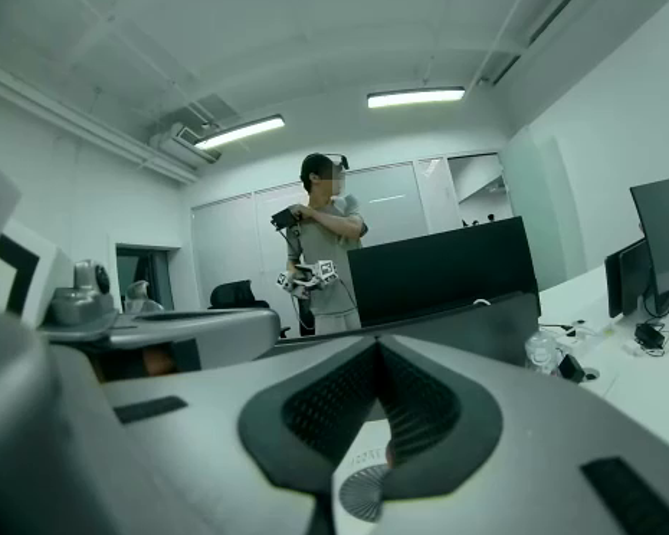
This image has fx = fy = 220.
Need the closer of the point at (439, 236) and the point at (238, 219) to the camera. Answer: the point at (439, 236)
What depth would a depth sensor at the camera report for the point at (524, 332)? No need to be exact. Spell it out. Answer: seventeen inches
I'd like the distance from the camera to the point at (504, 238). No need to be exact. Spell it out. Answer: twenty-two inches
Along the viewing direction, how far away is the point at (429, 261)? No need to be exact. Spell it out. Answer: twenty-four inches
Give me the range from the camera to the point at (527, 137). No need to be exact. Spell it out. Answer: sixty-four inches
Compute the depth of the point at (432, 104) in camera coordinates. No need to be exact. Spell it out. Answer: ninety-six inches
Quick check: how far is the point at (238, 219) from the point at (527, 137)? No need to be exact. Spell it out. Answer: one hundred fifty-nine inches
